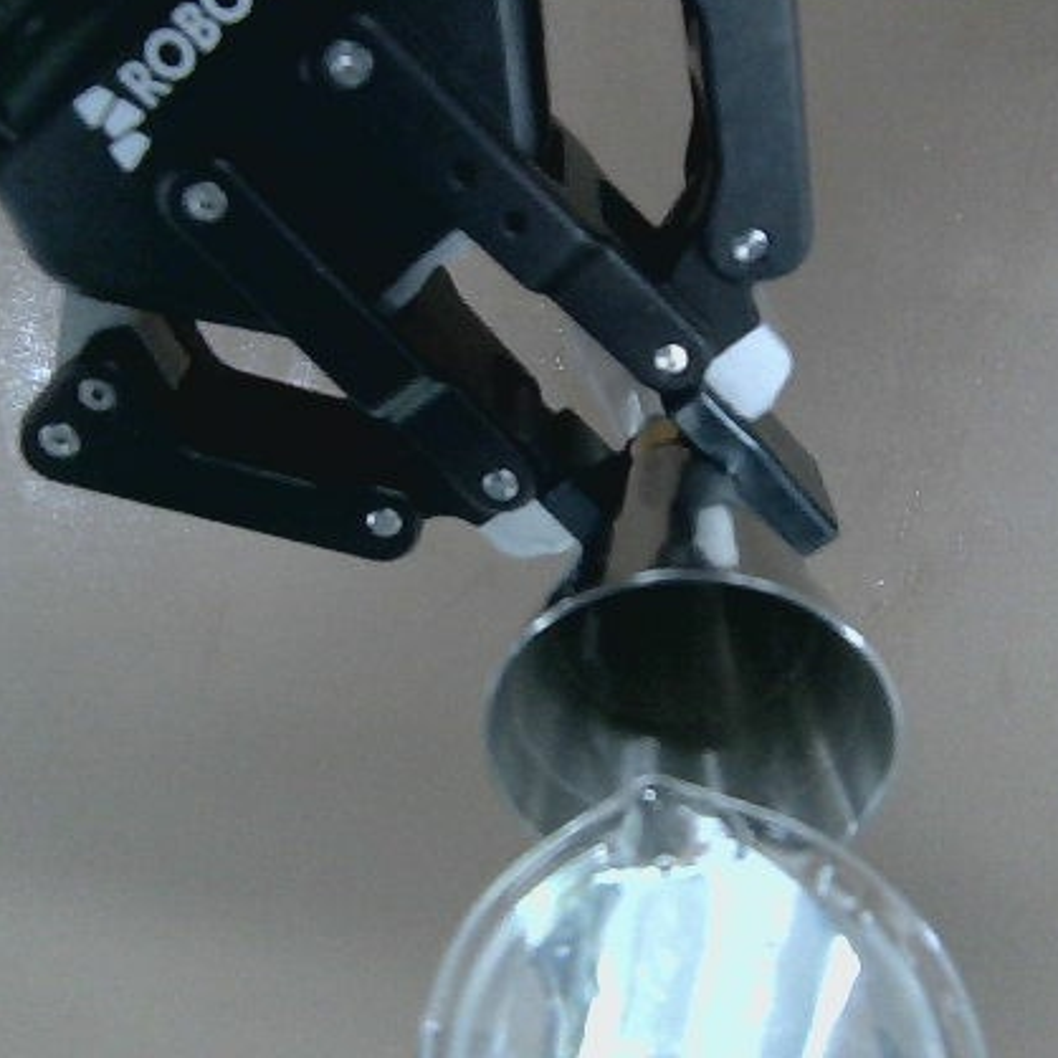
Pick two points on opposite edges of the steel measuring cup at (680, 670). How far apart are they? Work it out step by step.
Real size ~ 4.4 cm
Edge pixels: (555, 597), (882, 789)
Size in pixels = sqrt((882 - 555)**2 + (789 - 597)**2) = 379 px
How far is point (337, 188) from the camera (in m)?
0.151
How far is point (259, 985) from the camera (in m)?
0.523
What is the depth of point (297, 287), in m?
0.157
